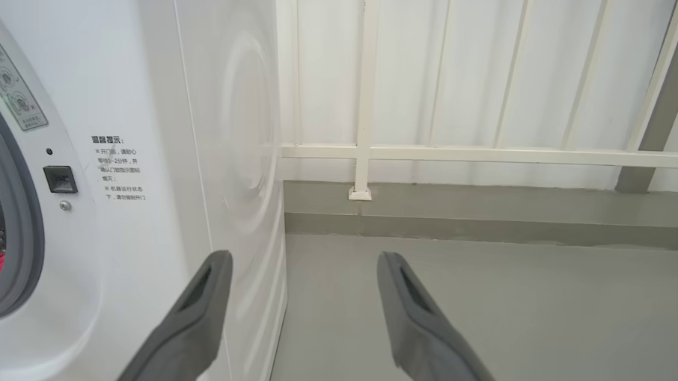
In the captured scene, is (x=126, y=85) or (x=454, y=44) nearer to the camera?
(x=126, y=85)

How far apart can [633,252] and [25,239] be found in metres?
1.414

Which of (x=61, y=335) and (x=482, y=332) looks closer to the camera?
(x=61, y=335)

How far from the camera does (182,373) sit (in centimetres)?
6.3

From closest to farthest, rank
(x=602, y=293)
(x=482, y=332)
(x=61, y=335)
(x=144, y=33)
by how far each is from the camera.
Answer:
(x=144, y=33)
(x=61, y=335)
(x=482, y=332)
(x=602, y=293)

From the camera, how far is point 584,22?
3.885 ft

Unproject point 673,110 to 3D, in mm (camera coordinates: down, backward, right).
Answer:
(-239, -1236, 1010)

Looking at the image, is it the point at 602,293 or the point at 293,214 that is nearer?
the point at 602,293

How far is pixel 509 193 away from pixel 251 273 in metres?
1.130

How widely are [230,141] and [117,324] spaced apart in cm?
20.6

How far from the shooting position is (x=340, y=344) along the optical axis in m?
0.730

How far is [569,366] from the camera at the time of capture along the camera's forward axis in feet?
2.351

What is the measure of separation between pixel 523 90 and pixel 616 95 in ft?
0.963

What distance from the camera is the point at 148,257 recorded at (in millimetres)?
263

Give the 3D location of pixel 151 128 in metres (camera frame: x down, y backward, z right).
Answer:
(-0.040, -0.228, -0.121)

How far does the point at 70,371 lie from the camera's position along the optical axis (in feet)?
1.030

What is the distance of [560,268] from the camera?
1.044 m

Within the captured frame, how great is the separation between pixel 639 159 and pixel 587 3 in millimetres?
488

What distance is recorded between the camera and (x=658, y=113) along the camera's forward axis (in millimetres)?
1241

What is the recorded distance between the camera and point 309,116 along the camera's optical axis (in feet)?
4.303

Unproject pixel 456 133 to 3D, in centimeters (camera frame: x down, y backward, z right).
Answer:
(-18.9, -132.5, 38.9)

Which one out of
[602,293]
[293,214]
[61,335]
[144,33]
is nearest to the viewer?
[144,33]

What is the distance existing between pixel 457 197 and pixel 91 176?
1.209 meters
